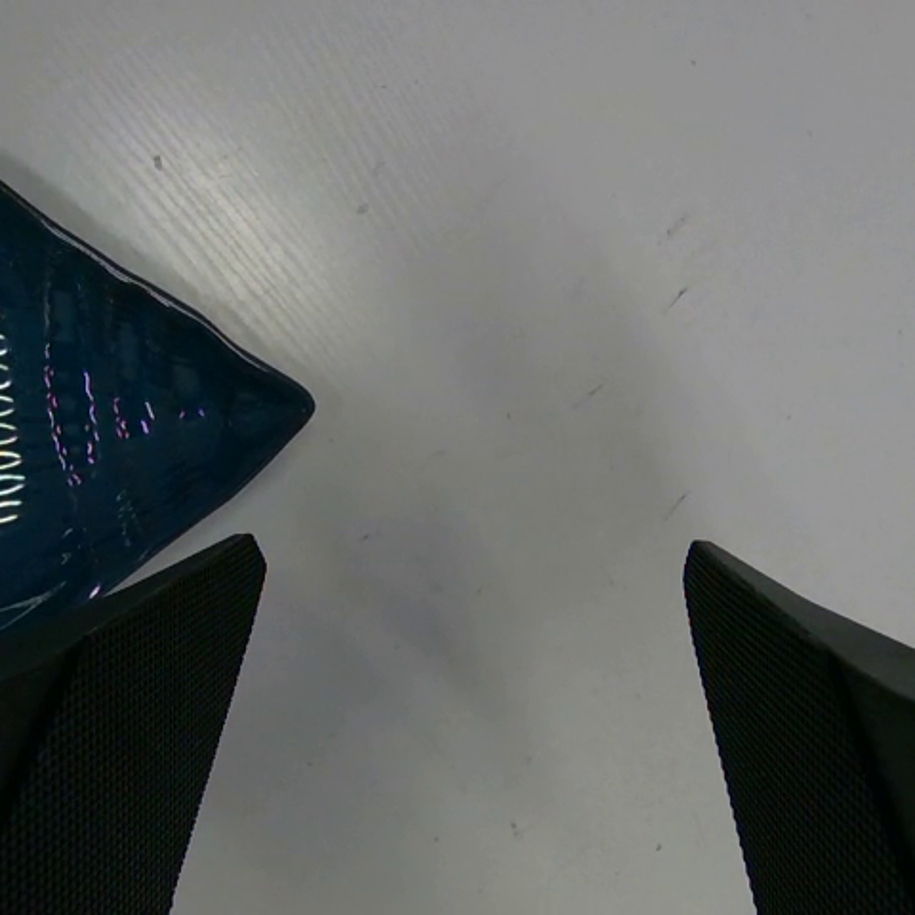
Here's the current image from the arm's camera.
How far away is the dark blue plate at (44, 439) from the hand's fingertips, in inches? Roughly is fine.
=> 6
